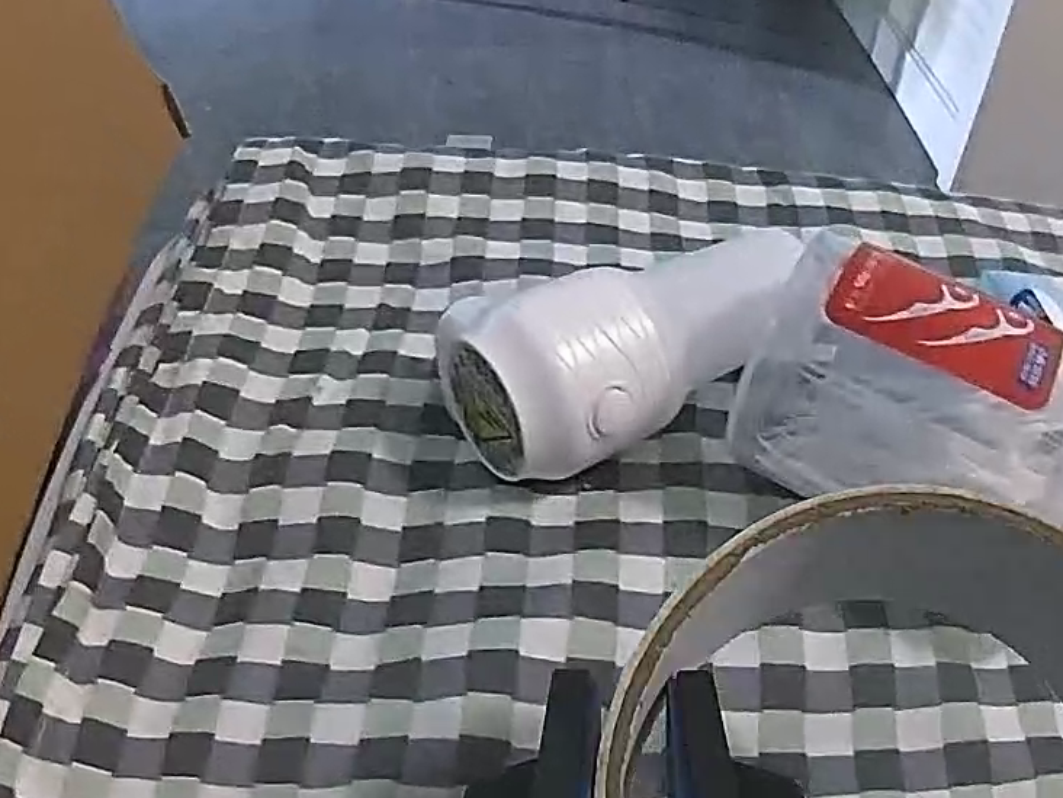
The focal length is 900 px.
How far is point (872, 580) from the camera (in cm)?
13.9
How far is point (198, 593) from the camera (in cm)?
18.2
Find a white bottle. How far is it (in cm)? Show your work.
Position in the image: (603, 372)
Opposite edges: (625, 269), (659, 433)
Size in the image = sqrt((659 - 625)^2 + (433 - 269)^2) = 167 px
Actual size ≈ 3.8 cm
Distance = focal length * actual size / size in the image = 900 * 3.8 / 167 = 20.5 cm
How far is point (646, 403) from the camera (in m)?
0.198
